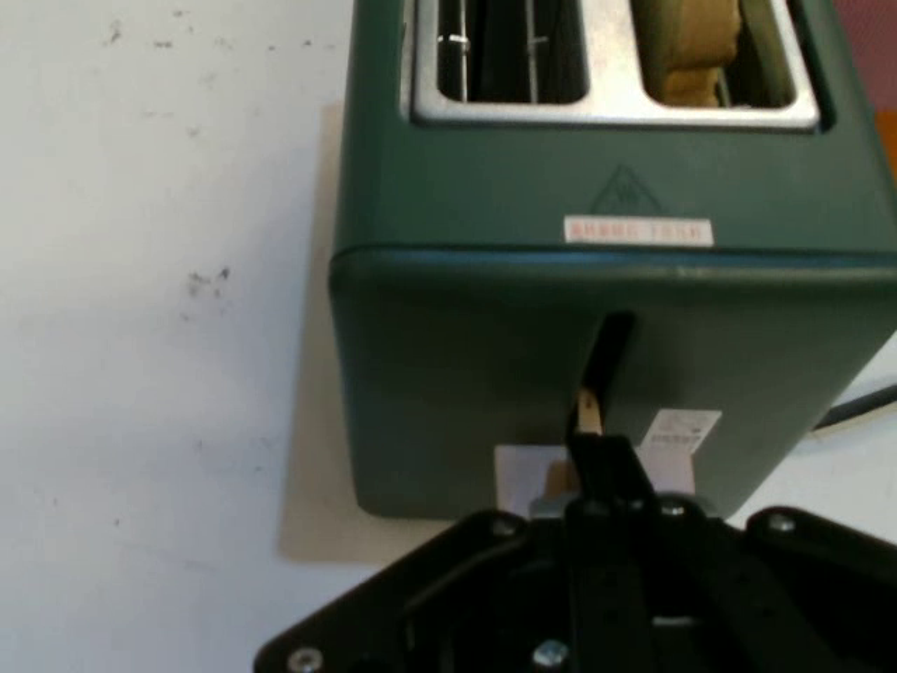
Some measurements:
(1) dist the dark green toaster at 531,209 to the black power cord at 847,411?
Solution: About 22.0 cm.
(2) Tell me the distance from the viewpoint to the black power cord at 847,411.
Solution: About 34.2 cm.
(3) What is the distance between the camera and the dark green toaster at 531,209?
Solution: About 18.3 cm.
